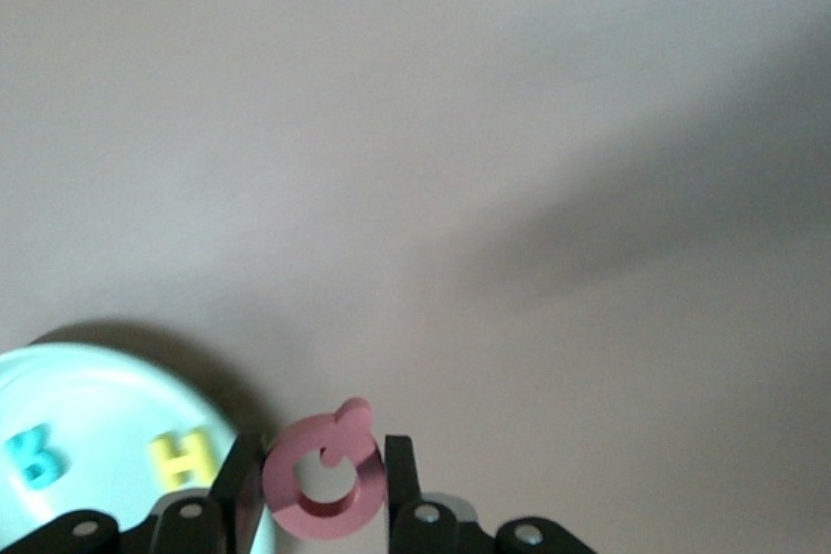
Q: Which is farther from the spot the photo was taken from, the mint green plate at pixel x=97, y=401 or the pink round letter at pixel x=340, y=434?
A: Farther: the mint green plate
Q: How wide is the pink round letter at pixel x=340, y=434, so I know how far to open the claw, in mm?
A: About 32 mm.
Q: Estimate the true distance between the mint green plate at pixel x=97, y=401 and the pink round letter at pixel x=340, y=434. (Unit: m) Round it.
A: Somewhere around 0.22 m.
